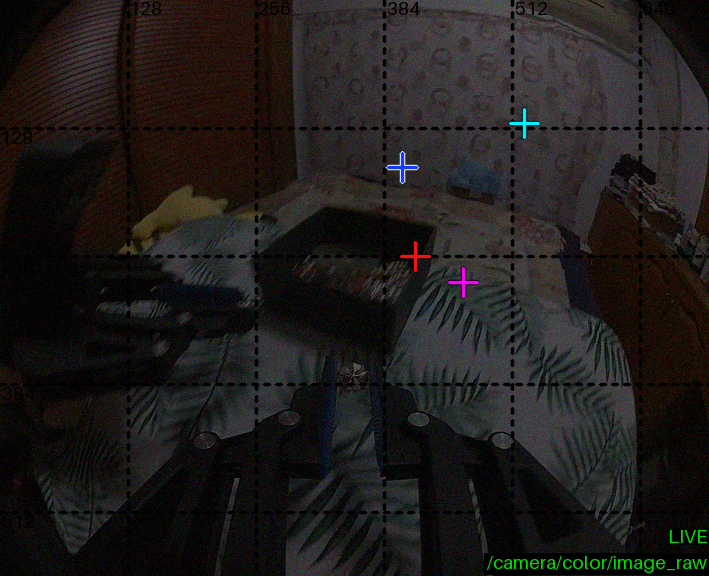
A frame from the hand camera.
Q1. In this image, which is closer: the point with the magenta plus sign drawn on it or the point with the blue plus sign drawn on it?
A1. the point with the magenta plus sign drawn on it

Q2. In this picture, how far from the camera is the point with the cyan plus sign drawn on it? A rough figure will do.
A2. 129 centimetres

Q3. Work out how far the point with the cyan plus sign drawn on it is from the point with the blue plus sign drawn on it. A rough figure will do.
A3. 102 centimetres

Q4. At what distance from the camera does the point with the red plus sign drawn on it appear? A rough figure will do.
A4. 28 centimetres

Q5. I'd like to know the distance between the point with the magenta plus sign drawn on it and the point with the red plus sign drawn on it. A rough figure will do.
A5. 6 centimetres

